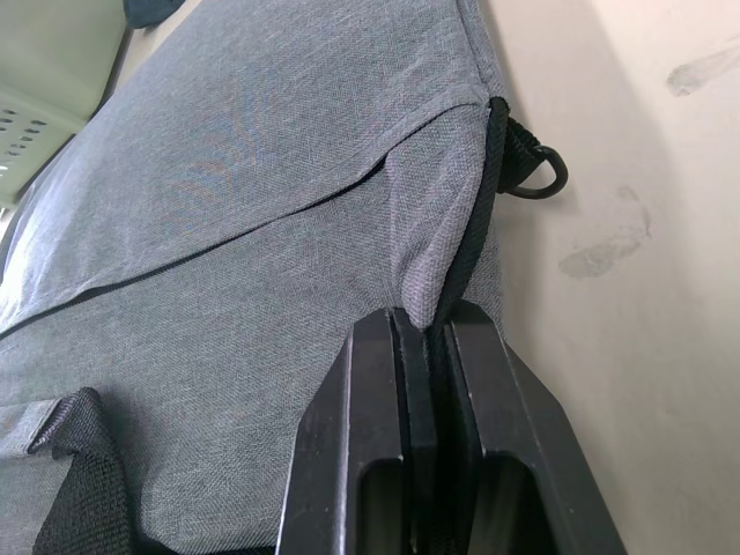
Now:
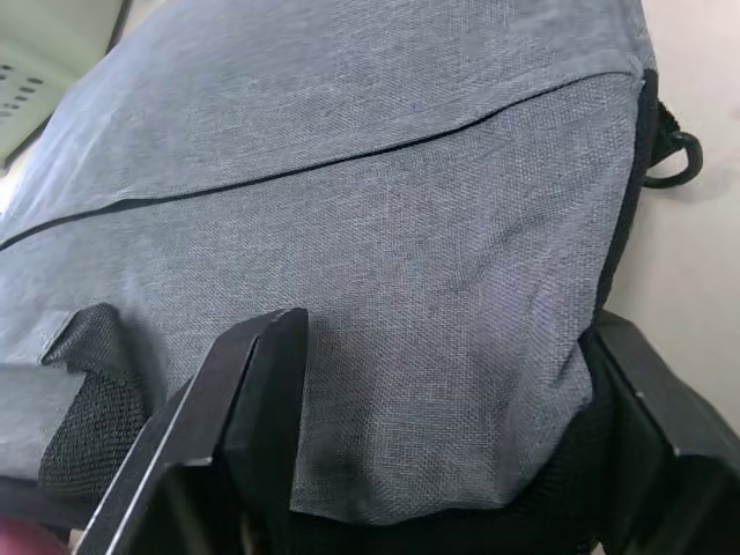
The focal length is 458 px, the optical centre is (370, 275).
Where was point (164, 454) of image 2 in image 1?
on the gripper
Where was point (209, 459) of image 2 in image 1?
on the gripper
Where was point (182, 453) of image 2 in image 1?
on the gripper
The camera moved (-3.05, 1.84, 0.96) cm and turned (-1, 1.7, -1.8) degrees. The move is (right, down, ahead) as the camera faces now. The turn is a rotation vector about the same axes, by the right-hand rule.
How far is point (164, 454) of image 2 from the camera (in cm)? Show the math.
In image 1: it moves with the camera, so can't triangulate
Depth: about 5.8 cm
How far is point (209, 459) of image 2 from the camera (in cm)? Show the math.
In image 1: it moves with the camera, so can't triangulate
Depth: about 5.6 cm
